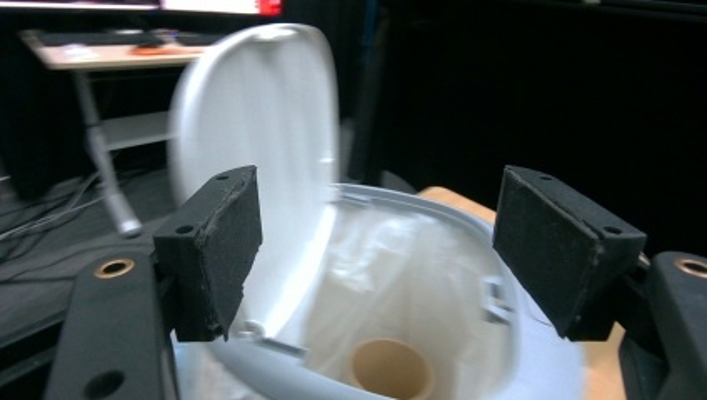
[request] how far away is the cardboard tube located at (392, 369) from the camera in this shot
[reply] Seen from the camera, the cardboard tube located at (392, 369) lies at a depth of 32.3cm.
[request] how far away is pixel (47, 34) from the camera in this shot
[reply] Seen from the camera, pixel (47, 34) lies at a depth of 141.0cm.
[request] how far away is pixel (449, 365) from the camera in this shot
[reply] Seen from the camera, pixel (449, 365) lies at a depth of 28.8cm.
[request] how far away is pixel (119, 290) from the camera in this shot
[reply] Seen from the camera, pixel (119, 290) lies at a depth of 6.2cm.
